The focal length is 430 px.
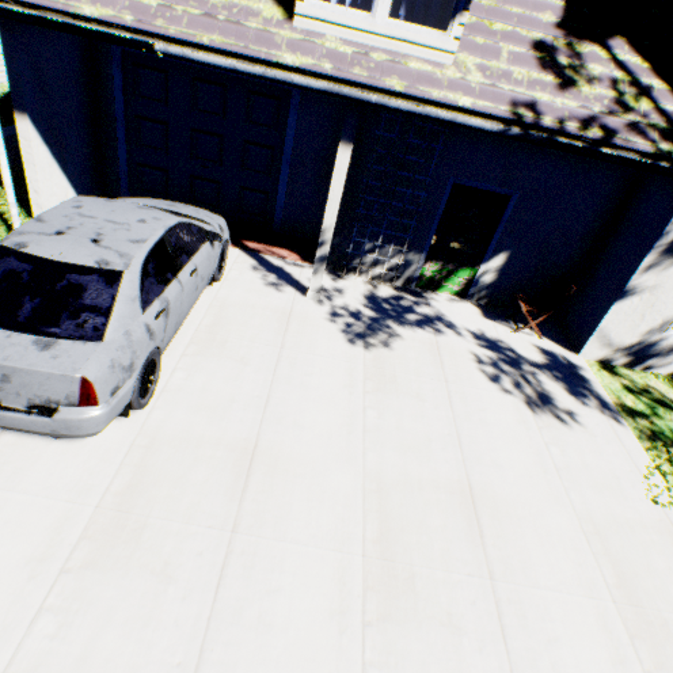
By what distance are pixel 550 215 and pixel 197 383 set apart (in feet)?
21.7

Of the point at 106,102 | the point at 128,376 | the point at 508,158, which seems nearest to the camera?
the point at 128,376

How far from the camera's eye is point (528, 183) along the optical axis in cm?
747

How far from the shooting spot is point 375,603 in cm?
386

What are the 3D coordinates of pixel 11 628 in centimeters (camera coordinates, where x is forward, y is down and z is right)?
(315, 211, -236)

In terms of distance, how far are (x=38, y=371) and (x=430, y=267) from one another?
678cm

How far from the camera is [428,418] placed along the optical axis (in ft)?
19.2

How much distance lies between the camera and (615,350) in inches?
311

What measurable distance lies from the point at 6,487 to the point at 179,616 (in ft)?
6.59

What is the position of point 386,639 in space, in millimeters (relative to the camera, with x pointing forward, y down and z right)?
(3658, 2486, 401)

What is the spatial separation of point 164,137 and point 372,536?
324 inches

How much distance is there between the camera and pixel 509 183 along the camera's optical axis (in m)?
7.49

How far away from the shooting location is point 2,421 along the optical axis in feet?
12.8

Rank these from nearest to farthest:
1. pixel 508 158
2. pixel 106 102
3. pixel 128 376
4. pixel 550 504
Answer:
pixel 128 376 < pixel 550 504 < pixel 508 158 < pixel 106 102

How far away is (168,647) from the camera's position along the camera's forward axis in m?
3.28

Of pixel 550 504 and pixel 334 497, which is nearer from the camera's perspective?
pixel 334 497

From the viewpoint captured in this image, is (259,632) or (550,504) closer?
(259,632)

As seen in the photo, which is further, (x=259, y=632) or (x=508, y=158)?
(x=508, y=158)

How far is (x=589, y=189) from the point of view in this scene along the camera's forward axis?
7478 millimetres

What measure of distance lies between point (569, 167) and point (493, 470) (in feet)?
17.2

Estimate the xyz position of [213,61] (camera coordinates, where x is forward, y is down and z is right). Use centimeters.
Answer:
(517, -337, -151)

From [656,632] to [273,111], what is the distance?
29.9 ft

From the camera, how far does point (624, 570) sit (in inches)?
185
